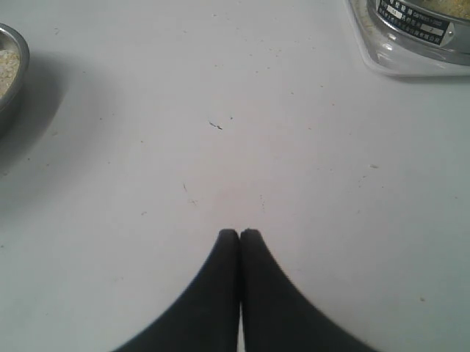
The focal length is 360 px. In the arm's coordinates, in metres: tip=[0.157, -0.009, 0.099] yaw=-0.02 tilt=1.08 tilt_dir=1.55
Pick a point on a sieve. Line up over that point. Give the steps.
Sieve: pixel (419, 23)
Spot straight below the gripper: (235, 345)
Offset right in the image ≈ 0.175 m
Offset up in the image ≈ 0.274 m
Image right, in the arm's axes = (cos(yaw), sin(yaw)) = (cos(-0.02), sin(-0.02)) = (1.000, -0.020)
Image up, in the arm's axes = (-sin(yaw), cos(yaw)) = (0.020, 1.000)
Move = offset right * image right + offset up * image up = 0.175 * (1.000, -0.020) + 0.274 * (0.020, 1.000) = (0.180, 0.271) m
Goal = tip + move = (0.157, -0.009) + (0.180, 0.271) = (0.337, 0.262) m
Length of the move = sqrt(0.180^2 + 0.271^2) = 0.325 m
Lined up to begin with (within 0.02 m)? 0.325 >= 0.02, so no
